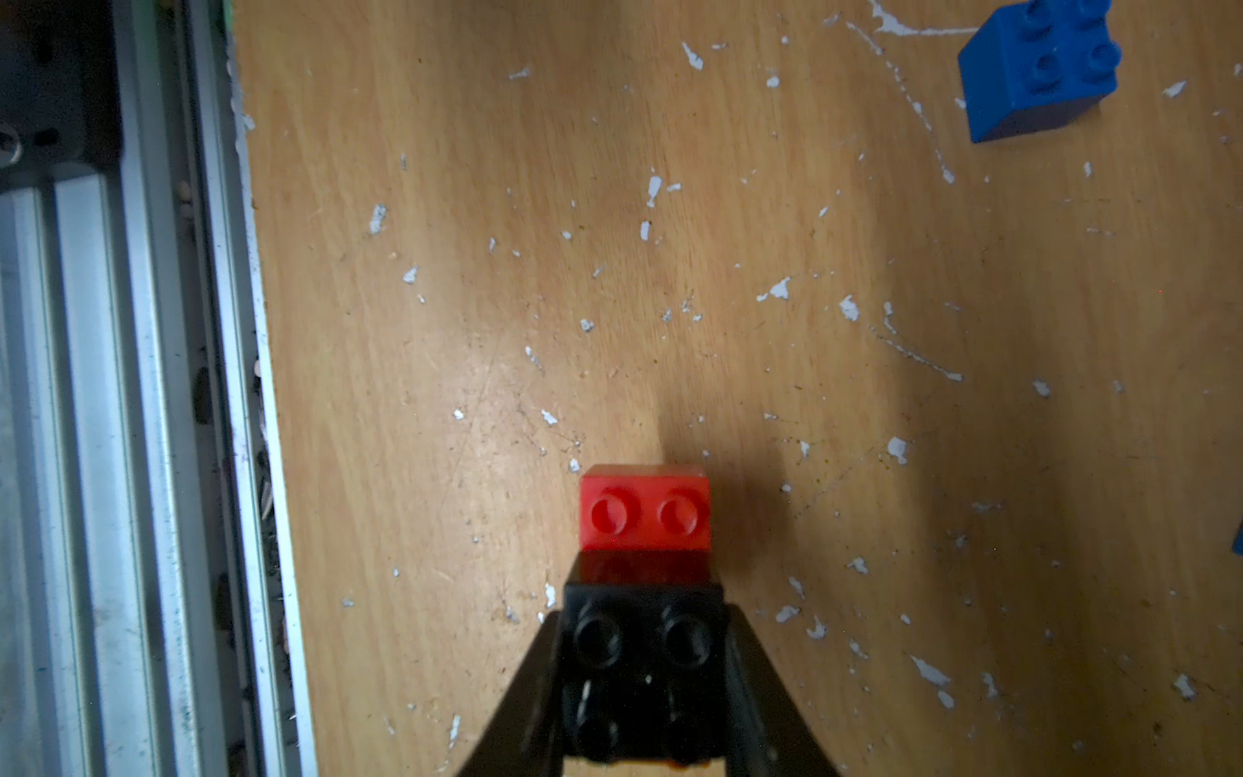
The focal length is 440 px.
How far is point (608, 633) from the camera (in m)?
0.076
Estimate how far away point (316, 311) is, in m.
0.172
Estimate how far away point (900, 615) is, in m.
0.153
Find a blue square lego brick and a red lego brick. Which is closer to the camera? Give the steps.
Blue square lego brick: pixel (1038, 63), depth ≈ 13.6 cm
Red lego brick: pixel (645, 508), depth ≈ 9.5 cm
Depths: 9.5 < 13.6
Answer: red lego brick
